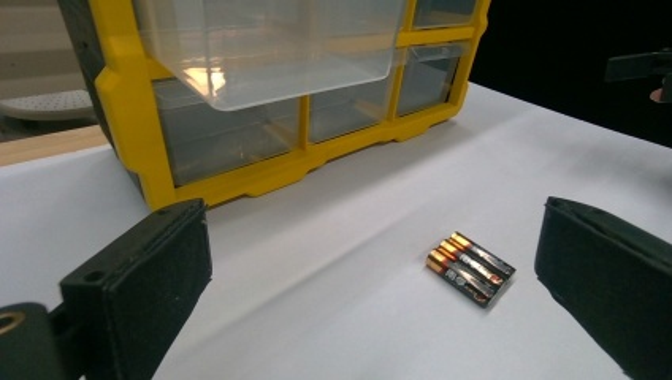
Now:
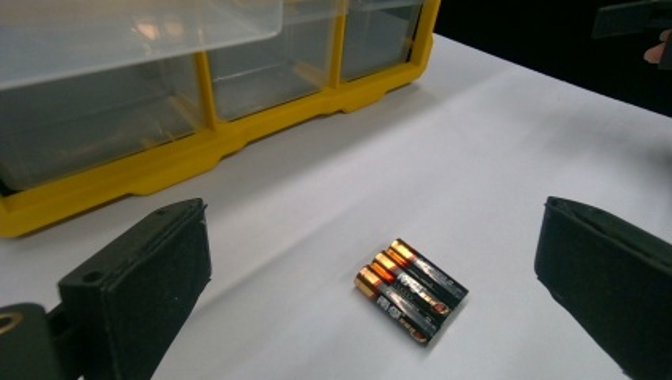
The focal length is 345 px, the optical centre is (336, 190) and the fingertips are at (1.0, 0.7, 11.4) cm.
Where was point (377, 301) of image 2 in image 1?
[446, 273]
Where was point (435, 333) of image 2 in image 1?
[493, 296]
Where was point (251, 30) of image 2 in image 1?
[368, 75]
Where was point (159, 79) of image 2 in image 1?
[258, 111]
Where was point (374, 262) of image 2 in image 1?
[440, 247]
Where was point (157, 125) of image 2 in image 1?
[260, 145]
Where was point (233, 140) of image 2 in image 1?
[317, 158]
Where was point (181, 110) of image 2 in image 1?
[276, 134]
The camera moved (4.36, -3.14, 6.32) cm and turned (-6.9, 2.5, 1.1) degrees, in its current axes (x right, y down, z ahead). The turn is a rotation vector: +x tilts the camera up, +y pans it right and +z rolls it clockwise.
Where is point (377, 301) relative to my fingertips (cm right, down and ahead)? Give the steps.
Same point in image 1: (446, 273)
Lens distortion: small
Corrected for the turn = (446, 273) rotated by (6.9, -2.5, -1.1) degrees = (429, 227)
Disparity in y = 227 − 301 = -74 px
Pixels from centre = 227 − 190 = 37 px
Depth = (focal length × move down − pixels from centre × move ahead) ÷ disparity = (345 × (-3.14) − 37 × 6.32) ÷ (-74) = (-1083.3 − 233.84) ÷ (-74) = -1317.14 ÷ (-74) = 17.8 cm
Right of the camera = (x − centre x) × depth ÷ focal length = (377 − 336) × 17.8 ÷ 345 = 2.1 cm
Down from the camera = (y − centre y) × depth ÷ focal length = (301 − 190) × 17.8 ÷ 345 = 5.7 cm
Offset = (right, down, depth) − fingertips = (2.1, 5.7, 17.8) − (1.0, 0.7, 11.4) = (1.1, 5.0, 6.4) cm
Between the fingers? no
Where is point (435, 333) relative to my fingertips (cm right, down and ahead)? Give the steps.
Same point in image 1: (493, 296)
Lens distortion: small
Corrected for the turn = (493, 296) rotated by (6.9, -2.5, -1.1) degrees = (473, 248)
Disparity in y = 248 − 333 = -85 px
Pixels from centre = 248 − 190 = 58 px
Depth = (focal length × move down − pixels from centre × move ahead) ÷ disparity = (345 × (-3.14) − 58 × 6.32) ÷ (-85) = (-1083.3 − 366.56) ÷ (-85) = -1449.86 ÷ (-85) = 17.1 cm
Right of the camera = (x − centre x) × depth ÷ focal length = (435 − 336) × 17.1 ÷ 345 = 4.9 cm
Down from the camera = (y − centre y) × depth ÷ focal length = (333 − 190) × 17.1 ÷ 345 = 7.1 cm
Offset = (right, down, depth) − fingertips = (4.9, 7.1, 17.1) − (1.0, 0.7, 11.4) = (3.9, 6.4, 5.7) cm
Between the fingers? no
